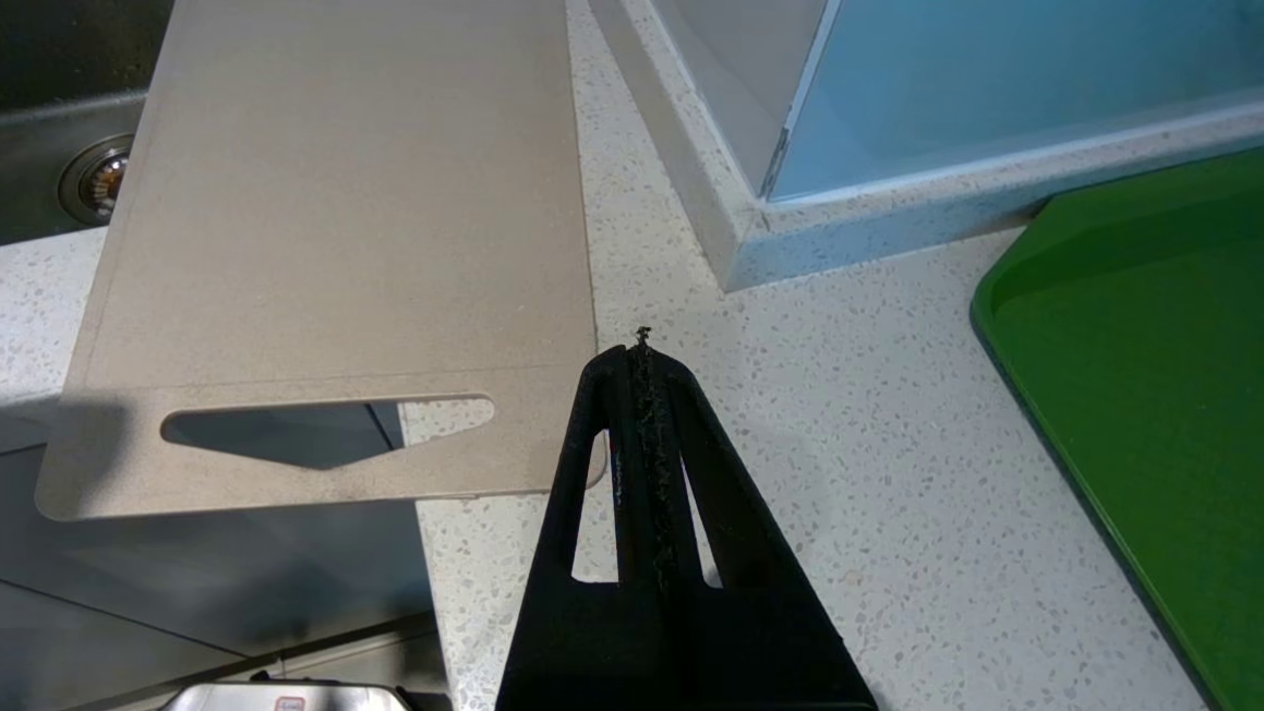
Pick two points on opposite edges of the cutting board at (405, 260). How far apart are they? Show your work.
True span ≈ 25.7 cm
Edge pixels: (100, 260), (589, 260)
Span in the image = 589 - 100 = 489 px
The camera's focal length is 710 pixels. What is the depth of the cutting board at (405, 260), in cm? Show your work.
Depth = focal length × true span / span in the image = 710 × 25.7 / 489 = 37.3 cm
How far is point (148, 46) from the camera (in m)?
0.68
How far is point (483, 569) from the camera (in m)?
0.30
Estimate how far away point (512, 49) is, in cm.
44.5
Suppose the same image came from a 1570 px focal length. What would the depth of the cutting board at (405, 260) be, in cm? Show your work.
Depth = focal length × true span / span in the image = 1570 × 25.7 / 489 = 82.5 cm
